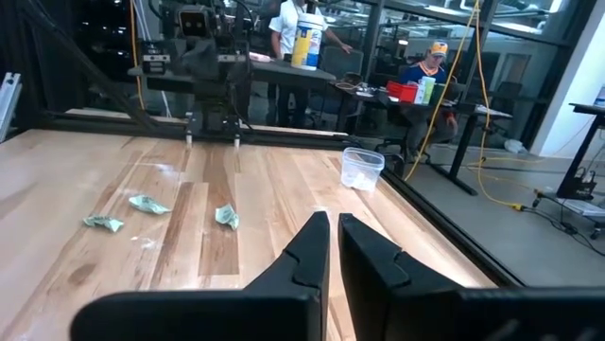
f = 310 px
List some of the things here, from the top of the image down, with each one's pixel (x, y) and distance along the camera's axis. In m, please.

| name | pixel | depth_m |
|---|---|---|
| yellow white wipes canister | [307, 41] | 1.360 |
| black desk | [278, 72] | 1.310 |
| red plastic bin | [404, 93] | 2.750 |
| black desk | [579, 157] | 3.075 |
| clear plastic container | [361, 169] | 0.601 |
| crumpled green paper | [144, 203] | 0.434 |
| crumpled green paper | [226, 214] | 0.432 |
| crumpled green paper | [113, 224] | 0.377 |

